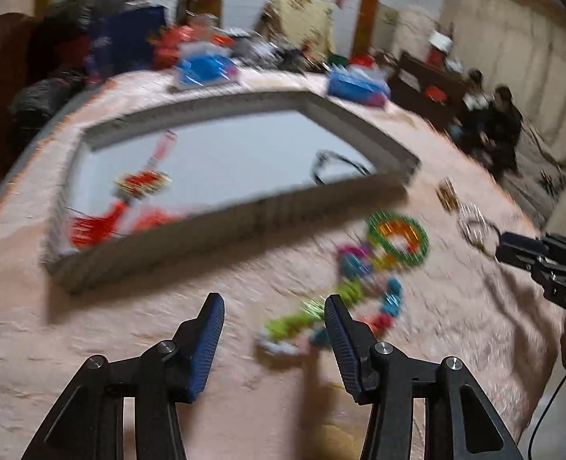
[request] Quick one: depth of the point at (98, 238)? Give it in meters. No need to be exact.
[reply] 0.14
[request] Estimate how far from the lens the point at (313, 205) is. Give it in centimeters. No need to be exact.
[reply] 18
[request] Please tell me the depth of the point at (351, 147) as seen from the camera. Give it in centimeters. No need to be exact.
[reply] 29
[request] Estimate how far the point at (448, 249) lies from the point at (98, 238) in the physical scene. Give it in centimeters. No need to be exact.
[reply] 29
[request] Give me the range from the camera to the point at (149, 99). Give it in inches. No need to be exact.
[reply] 15
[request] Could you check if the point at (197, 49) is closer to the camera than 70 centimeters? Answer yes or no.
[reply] yes
